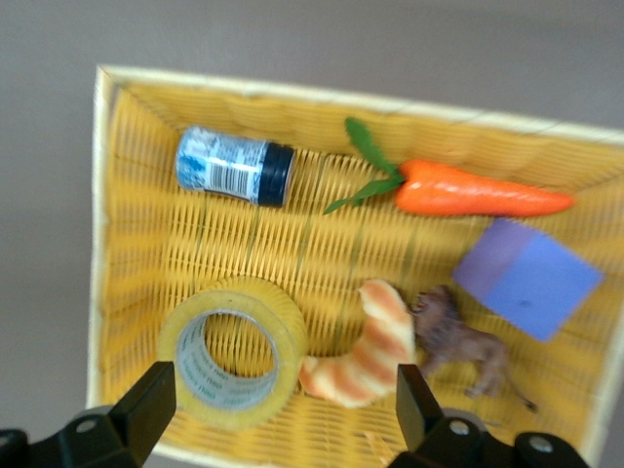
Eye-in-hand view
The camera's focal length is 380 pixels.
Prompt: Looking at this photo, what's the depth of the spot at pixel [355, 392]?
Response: Estimated at 31.0 cm.

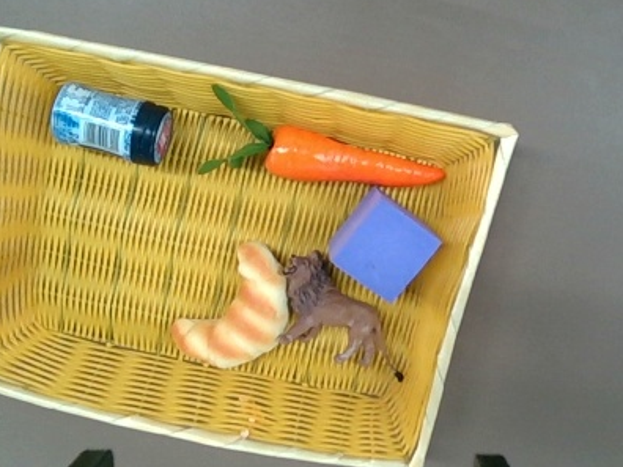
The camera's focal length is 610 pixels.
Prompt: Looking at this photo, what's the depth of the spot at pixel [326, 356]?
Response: Estimated at 53.8 cm.

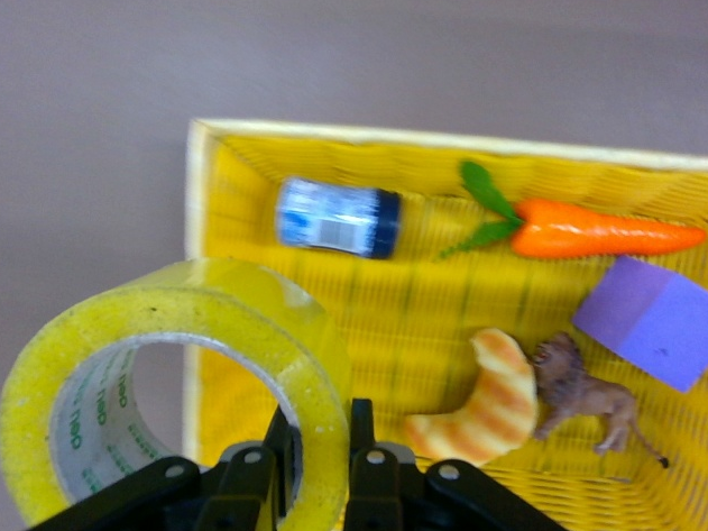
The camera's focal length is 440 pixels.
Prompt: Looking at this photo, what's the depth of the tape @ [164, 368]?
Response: Estimated at 36.7 cm.

